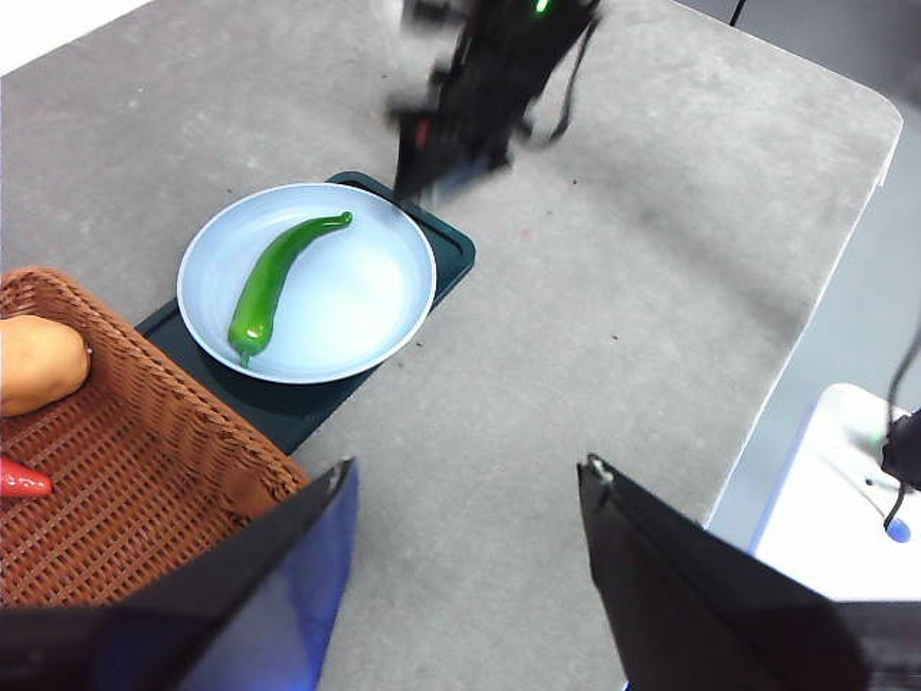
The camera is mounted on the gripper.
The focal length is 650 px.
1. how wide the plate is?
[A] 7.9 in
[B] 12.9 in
A
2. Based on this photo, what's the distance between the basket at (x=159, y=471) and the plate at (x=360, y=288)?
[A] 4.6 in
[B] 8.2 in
B
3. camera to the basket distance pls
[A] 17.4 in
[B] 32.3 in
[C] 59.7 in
A
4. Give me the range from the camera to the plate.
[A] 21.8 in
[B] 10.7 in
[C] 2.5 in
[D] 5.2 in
A
